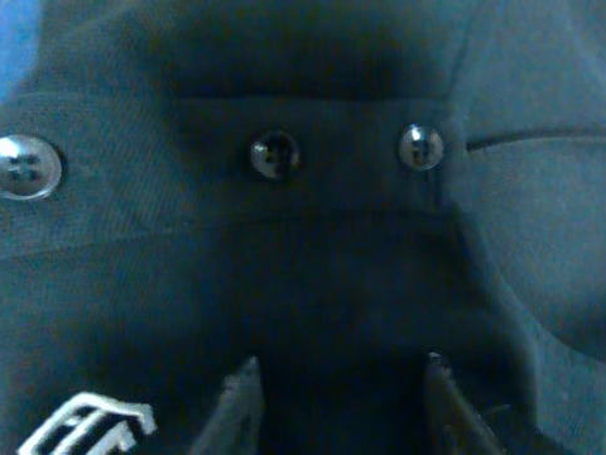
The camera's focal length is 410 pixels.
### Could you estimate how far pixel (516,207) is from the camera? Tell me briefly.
The range from the camera to pixel (516,207) is 11.1 centimetres.

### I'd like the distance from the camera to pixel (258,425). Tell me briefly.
The scene depth at pixel (258,425) is 9.2 centimetres.

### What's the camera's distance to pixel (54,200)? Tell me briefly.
Pixel (54,200) appears at a camera distance of 8.9 centimetres.

